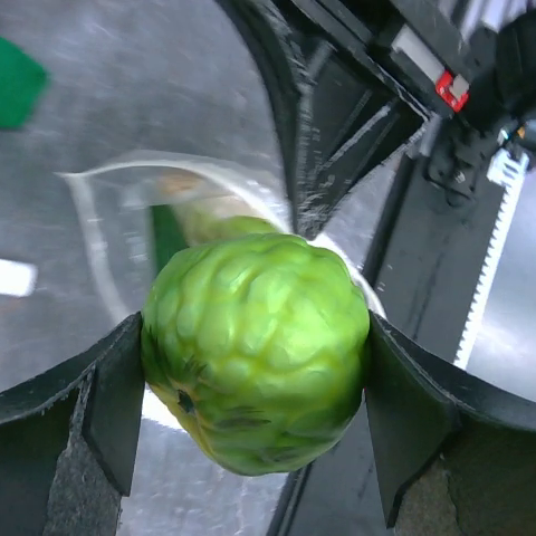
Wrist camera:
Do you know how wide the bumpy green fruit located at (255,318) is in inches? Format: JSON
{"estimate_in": 2.6}
